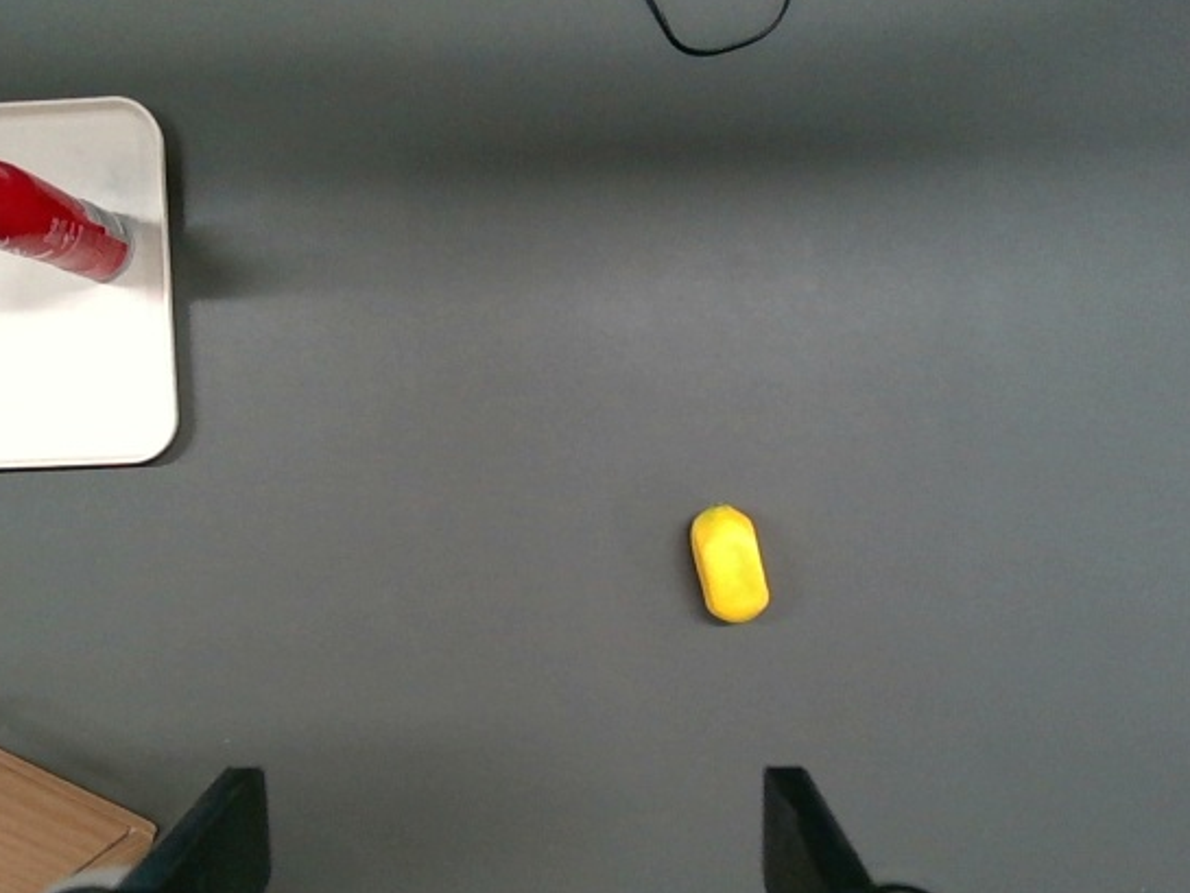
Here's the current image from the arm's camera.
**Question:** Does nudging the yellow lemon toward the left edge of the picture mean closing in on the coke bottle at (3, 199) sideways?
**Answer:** yes

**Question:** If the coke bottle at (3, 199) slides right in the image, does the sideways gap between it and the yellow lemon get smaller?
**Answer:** yes

